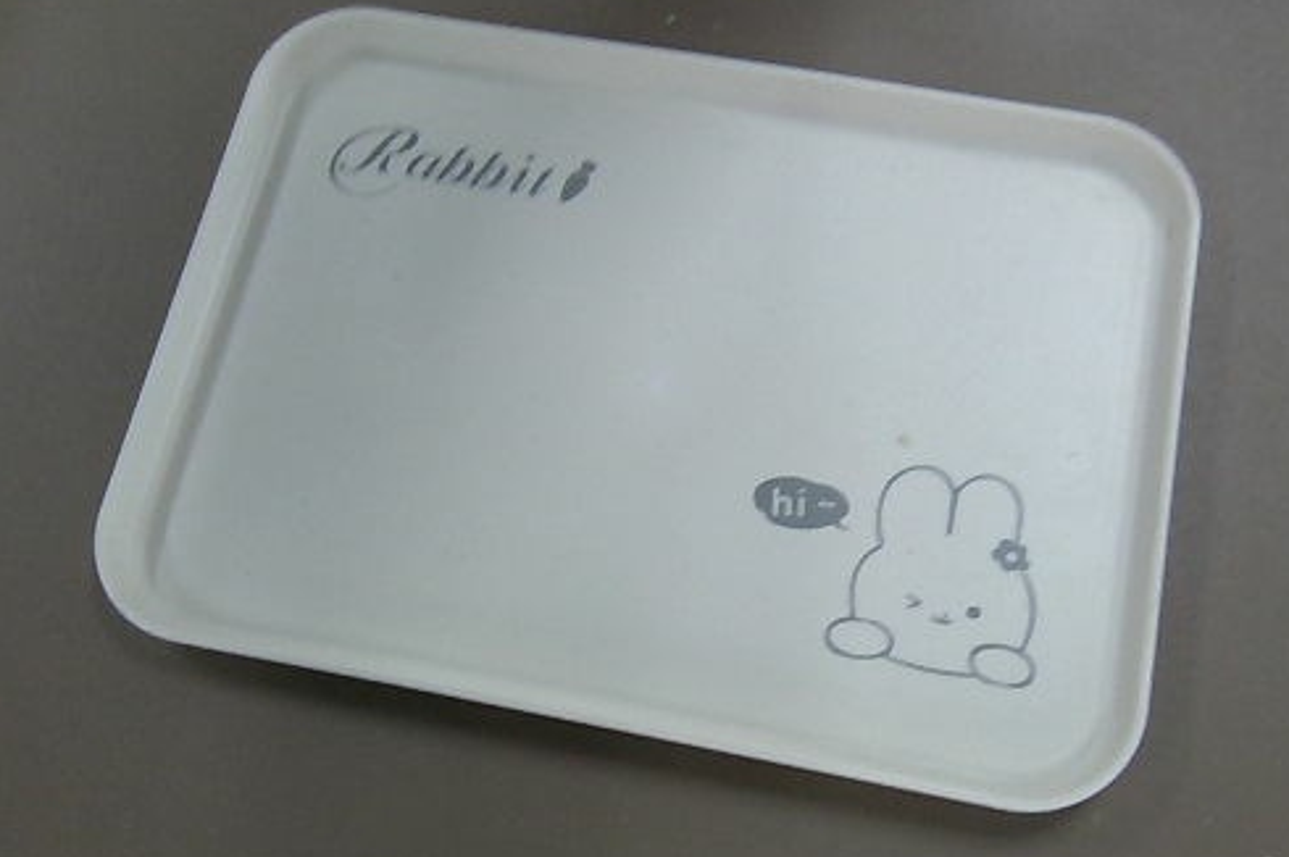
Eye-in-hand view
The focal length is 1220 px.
The span of the cream tray located at (614, 414) from edge to edge is 314 millimeters.
